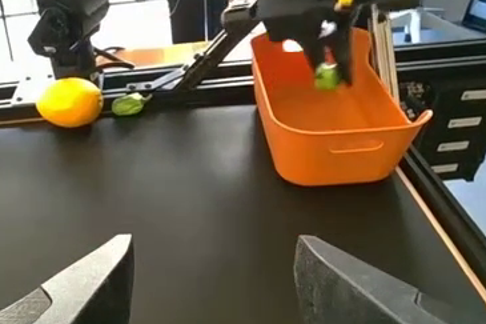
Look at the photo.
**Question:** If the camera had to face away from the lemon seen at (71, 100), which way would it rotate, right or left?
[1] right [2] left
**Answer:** [1] right

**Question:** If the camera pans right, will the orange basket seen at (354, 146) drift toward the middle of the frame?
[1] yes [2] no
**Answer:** [1] yes

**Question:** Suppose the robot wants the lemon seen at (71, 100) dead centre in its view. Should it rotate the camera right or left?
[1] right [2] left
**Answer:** [2] left

